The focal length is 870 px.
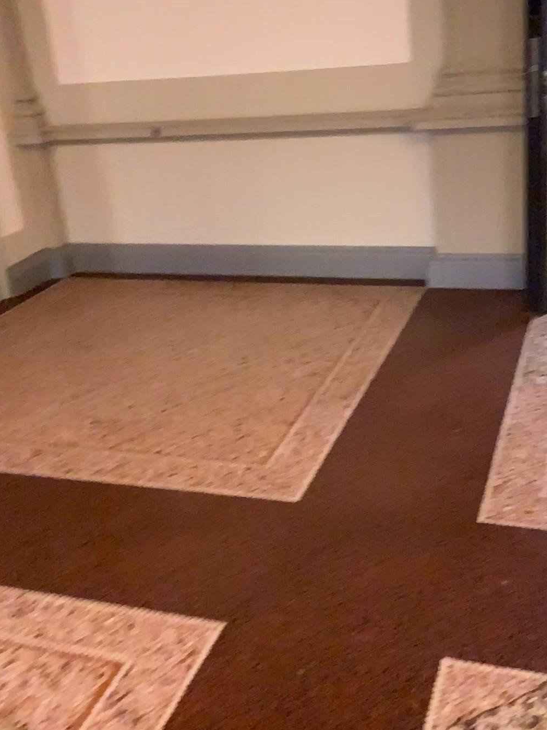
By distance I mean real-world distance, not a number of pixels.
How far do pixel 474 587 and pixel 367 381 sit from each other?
4.34 feet

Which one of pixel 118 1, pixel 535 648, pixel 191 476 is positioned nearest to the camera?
pixel 535 648

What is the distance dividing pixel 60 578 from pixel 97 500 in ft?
1.33

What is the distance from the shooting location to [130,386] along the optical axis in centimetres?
371

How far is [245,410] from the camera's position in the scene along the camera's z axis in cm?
340

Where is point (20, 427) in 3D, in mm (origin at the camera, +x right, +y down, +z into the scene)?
(-990, 240, 3462)

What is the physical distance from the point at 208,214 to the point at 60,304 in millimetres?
950

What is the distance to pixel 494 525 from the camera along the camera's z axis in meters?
2.54

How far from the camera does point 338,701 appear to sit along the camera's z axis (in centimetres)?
200

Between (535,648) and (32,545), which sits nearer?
(535,648)

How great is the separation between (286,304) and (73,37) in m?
1.91

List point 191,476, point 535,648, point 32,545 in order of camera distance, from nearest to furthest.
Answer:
1. point 535,648
2. point 32,545
3. point 191,476

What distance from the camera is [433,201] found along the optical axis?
4329 mm

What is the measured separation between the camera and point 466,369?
11.5 feet

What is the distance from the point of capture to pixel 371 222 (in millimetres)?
4530

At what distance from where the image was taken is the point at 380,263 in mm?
4573

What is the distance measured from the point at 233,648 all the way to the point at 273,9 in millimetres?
3234

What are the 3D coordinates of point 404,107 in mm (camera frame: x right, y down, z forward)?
(649, -1270, 4216)

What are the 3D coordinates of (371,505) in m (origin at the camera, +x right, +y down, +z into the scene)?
(0.30, 0.43, 2.71)

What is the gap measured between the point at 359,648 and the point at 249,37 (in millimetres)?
3268

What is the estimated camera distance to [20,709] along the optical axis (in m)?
2.09

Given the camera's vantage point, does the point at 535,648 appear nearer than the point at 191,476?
Yes
